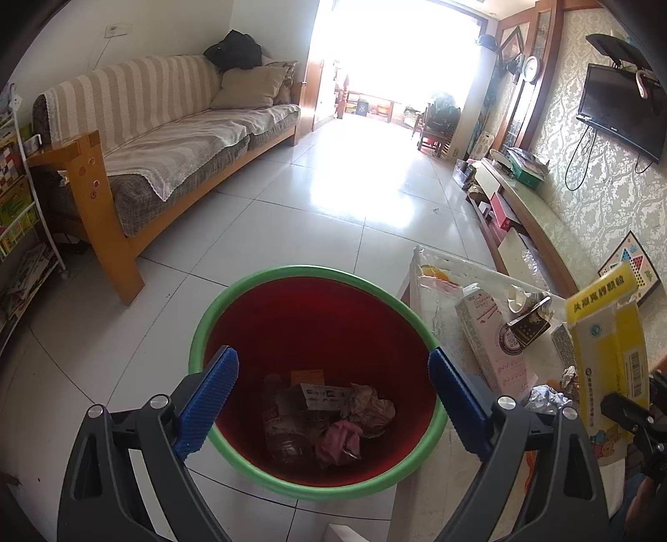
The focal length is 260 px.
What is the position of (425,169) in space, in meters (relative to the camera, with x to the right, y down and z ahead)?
(0.878, -1.071, 2.194)

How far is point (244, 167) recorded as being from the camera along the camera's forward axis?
153.9 centimetres

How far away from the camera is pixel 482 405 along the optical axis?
0.215 feet

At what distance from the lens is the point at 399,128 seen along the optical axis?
3650 mm

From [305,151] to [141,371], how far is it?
1929 millimetres

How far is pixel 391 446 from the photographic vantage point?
229mm

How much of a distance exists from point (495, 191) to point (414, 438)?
1655 mm

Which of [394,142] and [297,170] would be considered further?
[394,142]

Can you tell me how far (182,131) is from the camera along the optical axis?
92.0 centimetres

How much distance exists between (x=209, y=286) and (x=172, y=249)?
0.295m

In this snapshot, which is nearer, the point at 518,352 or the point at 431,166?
the point at 518,352

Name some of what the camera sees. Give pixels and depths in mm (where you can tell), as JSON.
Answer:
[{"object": "worktop", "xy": [436, 445]}, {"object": "red bin", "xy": [317, 292], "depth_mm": 307}, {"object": "crumpled pink wrapper", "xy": [337, 442], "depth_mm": 253}]

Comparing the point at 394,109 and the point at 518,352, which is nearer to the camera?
the point at 518,352

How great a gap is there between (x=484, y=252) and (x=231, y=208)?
56.73 inches

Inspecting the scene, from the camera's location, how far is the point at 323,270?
298mm

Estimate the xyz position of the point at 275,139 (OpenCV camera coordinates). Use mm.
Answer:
(-405, -984, 1560)

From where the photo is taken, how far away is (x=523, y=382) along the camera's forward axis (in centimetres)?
22.4

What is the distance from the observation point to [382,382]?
0.321 m
